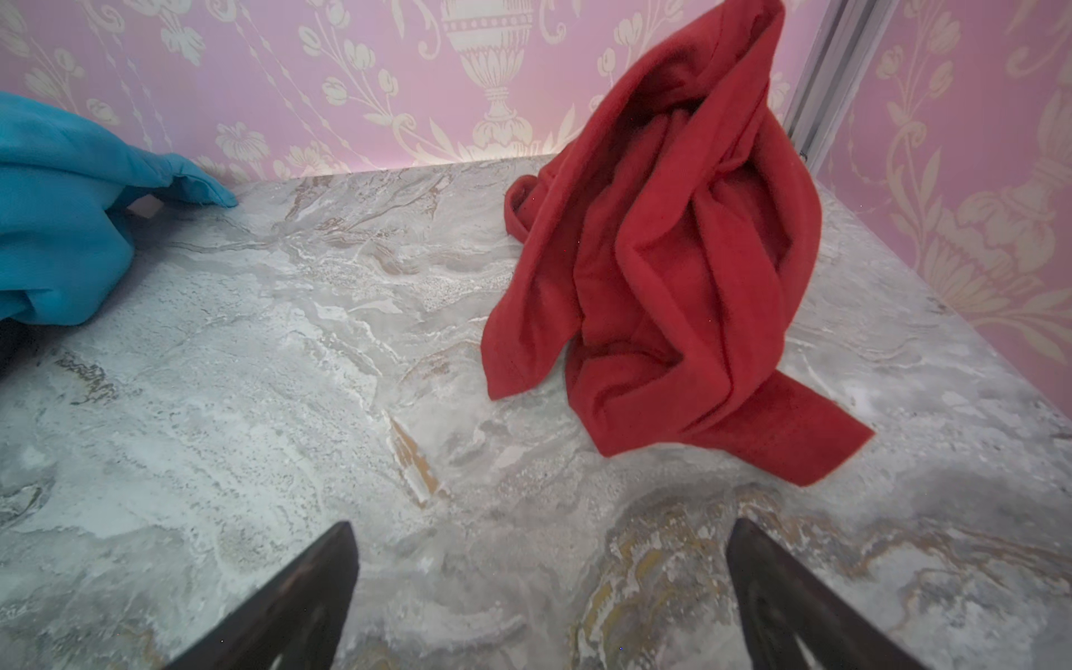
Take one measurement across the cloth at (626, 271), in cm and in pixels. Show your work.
Real size ≈ 16.0 cm
Edge pixels: (503, 297), (819, 231)
Apparent size = √((819 - 503)² + (297 - 231)²) = 323 px
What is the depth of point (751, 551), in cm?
8.2
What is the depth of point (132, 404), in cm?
22.0
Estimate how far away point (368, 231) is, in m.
0.322
